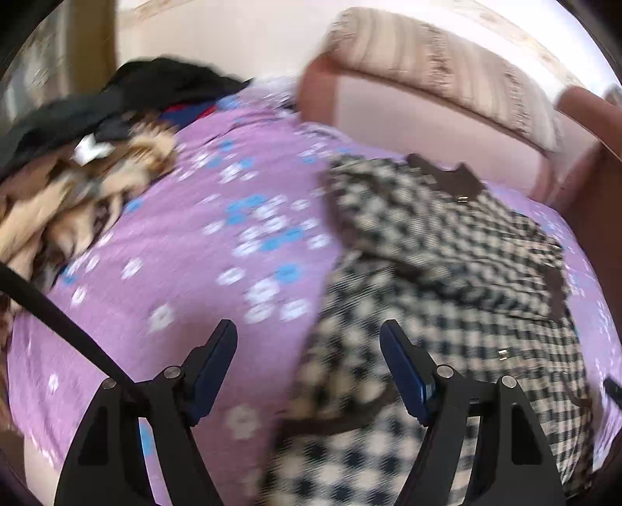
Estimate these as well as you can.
spatial distance the surface at (x=386, y=450) to the surface at (x=294, y=94) - 68.5 centimeters
the surface at (x=442, y=294) camera range - 21.8 centimeters
the surface at (x=366, y=123) depth - 47.8 centimeters
closer to camera (the surface at (x=386, y=450) vs the surface at (x=294, y=94)) - The surface at (x=386, y=450)
true distance the surface at (x=442, y=294) to the surface at (x=130, y=236) - 36.8 centimeters
